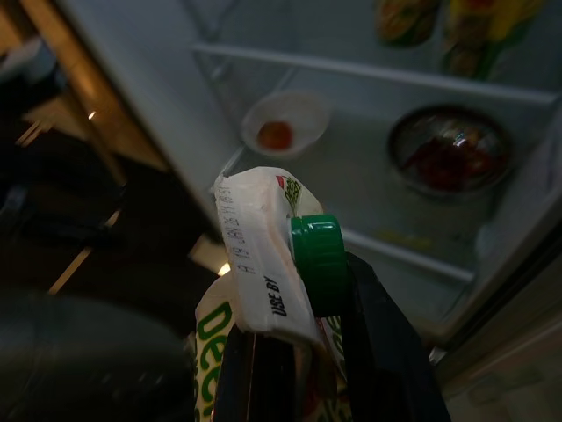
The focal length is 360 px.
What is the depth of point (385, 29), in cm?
38.5
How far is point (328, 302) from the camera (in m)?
0.084
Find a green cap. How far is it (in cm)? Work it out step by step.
Location: (317, 245)
Endpoints: (312, 215), (329, 316)
Size in pixels = √((329 − 312)² + (316 − 215)²) = 102 px
Real size ≈ 2.5 cm
Distance = focal length × real size ÷ size in pixels = 360 × 2.5 ÷ 102 = 8.8 cm
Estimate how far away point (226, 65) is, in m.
0.577
